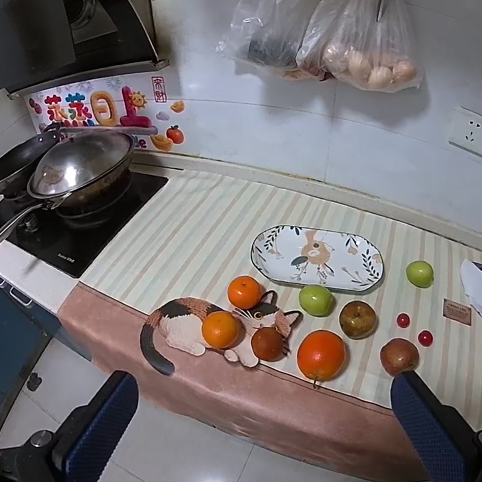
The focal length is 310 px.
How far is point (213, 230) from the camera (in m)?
0.709
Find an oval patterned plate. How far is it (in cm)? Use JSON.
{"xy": [290, 255], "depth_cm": 64.8}
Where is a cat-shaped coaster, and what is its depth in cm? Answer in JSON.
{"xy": [180, 316], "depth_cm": 56.8}
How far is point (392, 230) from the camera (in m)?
0.707
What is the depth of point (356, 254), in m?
0.647
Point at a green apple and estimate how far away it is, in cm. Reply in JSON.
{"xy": [315, 298], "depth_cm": 54.0}
